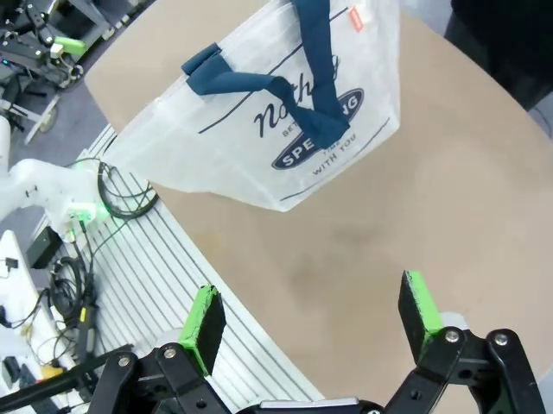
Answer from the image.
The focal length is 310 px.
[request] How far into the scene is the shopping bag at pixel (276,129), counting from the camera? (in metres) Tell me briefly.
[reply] That's 0.342 m.
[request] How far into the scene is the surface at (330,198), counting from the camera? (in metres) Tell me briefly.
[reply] That's 0.496 m.
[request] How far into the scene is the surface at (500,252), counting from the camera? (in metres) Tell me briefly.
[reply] That's 0.423 m.
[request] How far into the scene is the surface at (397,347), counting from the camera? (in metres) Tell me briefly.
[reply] That's 0.445 m.
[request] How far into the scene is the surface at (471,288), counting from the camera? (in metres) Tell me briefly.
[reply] That's 0.429 m.
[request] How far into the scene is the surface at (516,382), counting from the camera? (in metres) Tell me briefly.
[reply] That's 0.066 m.
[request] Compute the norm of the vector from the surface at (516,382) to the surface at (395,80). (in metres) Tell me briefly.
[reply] Somewhere around 0.434 m.
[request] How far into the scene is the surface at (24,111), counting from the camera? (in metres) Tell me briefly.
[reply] The camera is 1.710 m from the surface at (24,111).
